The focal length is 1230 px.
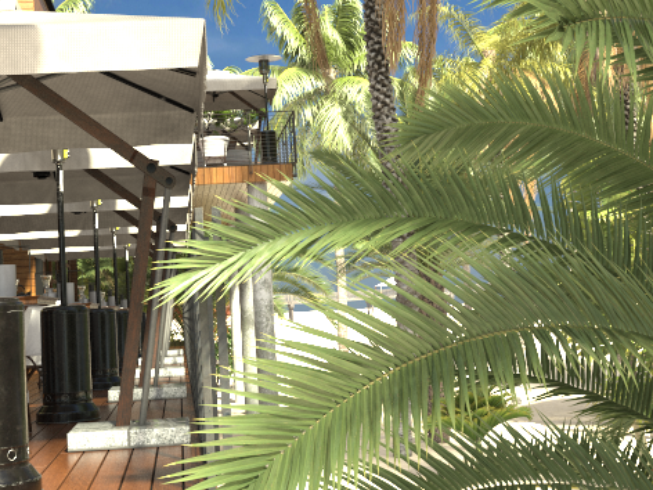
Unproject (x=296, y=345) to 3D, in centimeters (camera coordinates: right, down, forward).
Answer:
(-7, 22, 278)

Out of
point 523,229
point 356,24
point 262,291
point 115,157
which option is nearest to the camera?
point 523,229

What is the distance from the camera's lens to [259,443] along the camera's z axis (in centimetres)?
267

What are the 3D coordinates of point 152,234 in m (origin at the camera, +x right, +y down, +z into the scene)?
(-1.84, -0.11, 12.98)

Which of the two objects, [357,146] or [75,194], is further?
[357,146]

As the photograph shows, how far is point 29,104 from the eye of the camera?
23.8 feet

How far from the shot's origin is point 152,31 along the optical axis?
5153 mm

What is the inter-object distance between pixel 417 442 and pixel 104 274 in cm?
3618

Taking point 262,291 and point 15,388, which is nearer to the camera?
point 15,388

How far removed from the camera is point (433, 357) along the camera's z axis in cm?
289

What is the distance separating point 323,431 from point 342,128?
47.2 meters

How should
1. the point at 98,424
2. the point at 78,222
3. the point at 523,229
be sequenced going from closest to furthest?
1. the point at 523,229
2. the point at 98,424
3. the point at 78,222

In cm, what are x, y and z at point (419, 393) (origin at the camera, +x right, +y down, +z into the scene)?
(21, 33, 278)

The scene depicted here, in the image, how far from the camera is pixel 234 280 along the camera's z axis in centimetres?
412

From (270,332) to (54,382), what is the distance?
50.2 feet

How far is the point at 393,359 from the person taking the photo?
2.86 metres

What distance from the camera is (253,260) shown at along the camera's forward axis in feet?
13.6

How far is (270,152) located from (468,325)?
66.6ft

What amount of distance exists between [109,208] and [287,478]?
9402 millimetres

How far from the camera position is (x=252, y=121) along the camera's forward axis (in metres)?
27.2

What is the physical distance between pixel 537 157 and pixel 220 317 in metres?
1.52

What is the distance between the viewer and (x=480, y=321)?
301 centimetres

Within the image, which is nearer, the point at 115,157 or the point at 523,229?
the point at 523,229
